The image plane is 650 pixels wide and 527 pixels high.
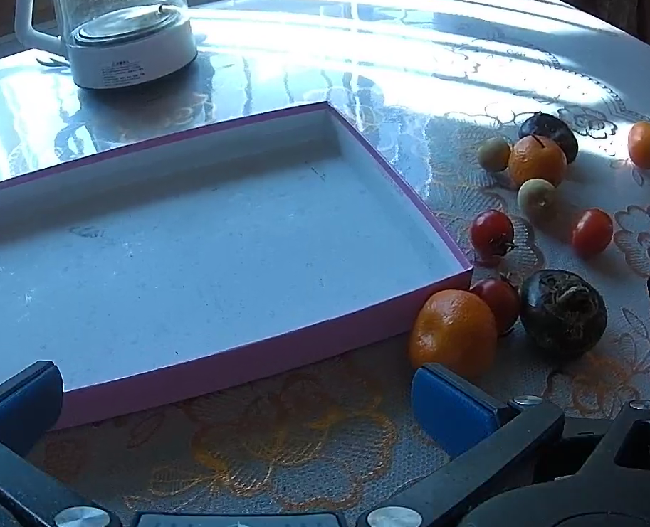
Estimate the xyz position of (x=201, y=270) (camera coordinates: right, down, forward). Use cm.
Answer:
(-6.9, 0.4, 29.4)

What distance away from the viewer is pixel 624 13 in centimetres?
126.0

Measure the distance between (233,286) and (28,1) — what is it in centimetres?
38.6

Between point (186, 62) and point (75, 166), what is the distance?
204 millimetres

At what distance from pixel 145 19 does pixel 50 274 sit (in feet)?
0.972

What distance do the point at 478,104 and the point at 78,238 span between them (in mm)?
342

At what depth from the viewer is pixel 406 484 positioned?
21.0 centimetres

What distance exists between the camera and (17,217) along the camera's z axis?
325 mm

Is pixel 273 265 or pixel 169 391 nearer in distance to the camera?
pixel 169 391

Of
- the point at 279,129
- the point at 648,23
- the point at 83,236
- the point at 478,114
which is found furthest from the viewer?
the point at 648,23

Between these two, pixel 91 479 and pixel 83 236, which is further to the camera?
pixel 83 236

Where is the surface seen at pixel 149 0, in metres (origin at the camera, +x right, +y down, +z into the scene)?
(-0.163, -0.256, 0.448)

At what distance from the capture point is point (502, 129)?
0.407 metres

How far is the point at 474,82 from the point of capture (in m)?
0.469

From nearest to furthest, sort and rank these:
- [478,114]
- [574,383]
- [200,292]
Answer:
[574,383], [200,292], [478,114]

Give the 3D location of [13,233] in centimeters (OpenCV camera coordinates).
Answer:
(-21.0, -1.9, 31.5)

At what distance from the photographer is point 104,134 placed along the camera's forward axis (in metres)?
0.416

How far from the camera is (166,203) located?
0.337 metres

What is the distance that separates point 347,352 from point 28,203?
243mm

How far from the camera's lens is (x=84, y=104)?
46.1 centimetres

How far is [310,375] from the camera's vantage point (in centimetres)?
24.8

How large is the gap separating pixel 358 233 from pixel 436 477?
24.8 centimetres

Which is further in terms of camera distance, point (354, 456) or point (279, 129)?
point (279, 129)
